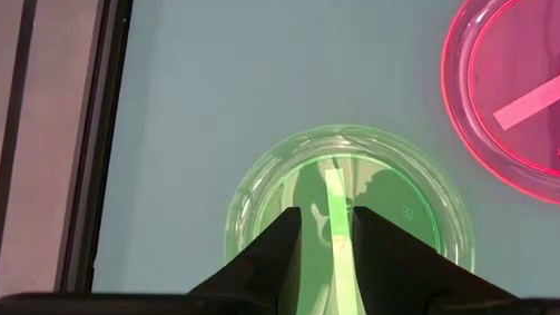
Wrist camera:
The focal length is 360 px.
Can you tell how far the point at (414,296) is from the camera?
0.062 m
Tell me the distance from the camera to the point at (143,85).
0.294 m
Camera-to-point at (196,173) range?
0.275 m
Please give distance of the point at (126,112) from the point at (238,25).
0.116 m
